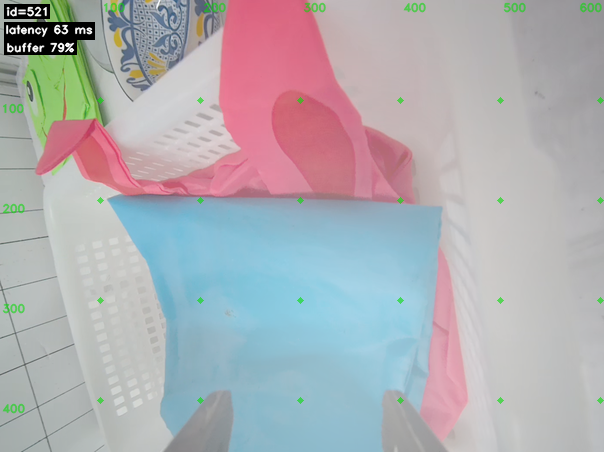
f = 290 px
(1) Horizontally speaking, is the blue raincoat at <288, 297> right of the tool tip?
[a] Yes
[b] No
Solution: [b] No
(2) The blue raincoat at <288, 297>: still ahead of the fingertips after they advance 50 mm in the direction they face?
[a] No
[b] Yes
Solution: [b] Yes
